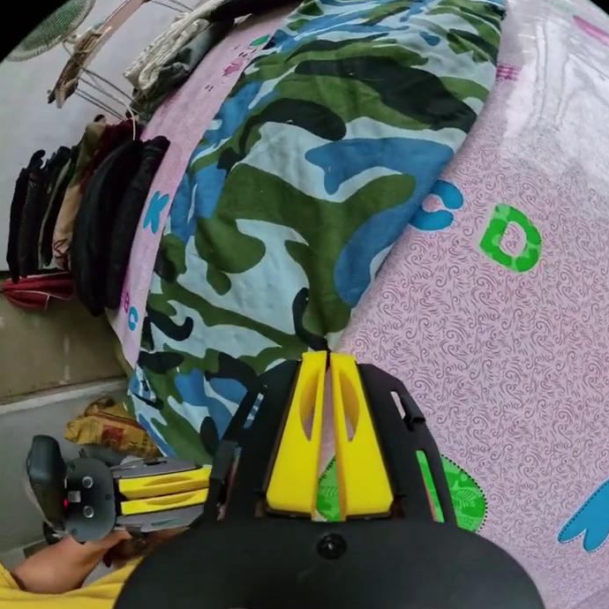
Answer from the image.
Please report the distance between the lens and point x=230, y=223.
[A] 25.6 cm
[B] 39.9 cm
A

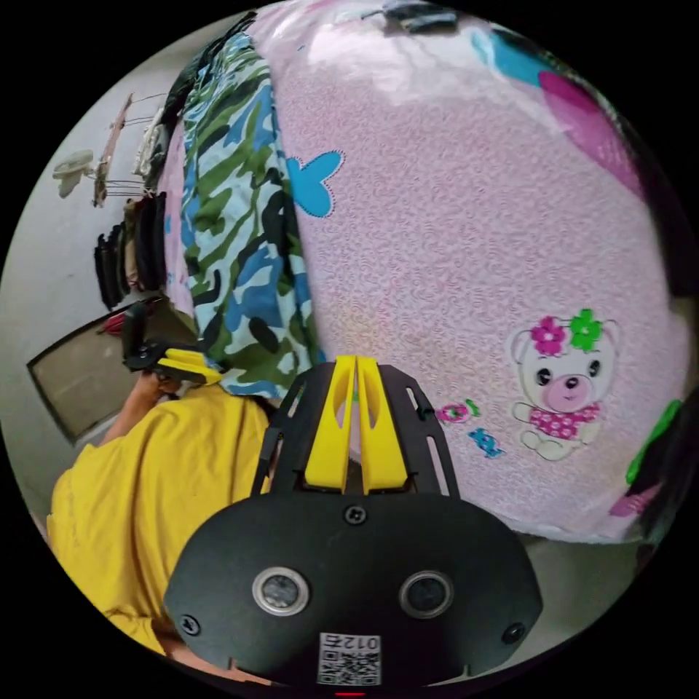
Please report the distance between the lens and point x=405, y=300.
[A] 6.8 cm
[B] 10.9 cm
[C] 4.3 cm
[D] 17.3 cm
D

